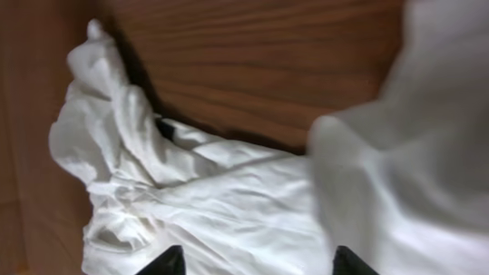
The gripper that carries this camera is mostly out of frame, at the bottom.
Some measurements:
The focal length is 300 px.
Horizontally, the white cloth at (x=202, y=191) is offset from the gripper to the left.
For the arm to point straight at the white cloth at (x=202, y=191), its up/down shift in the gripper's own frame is 3 cm down.
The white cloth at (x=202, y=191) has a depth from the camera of 21 cm.
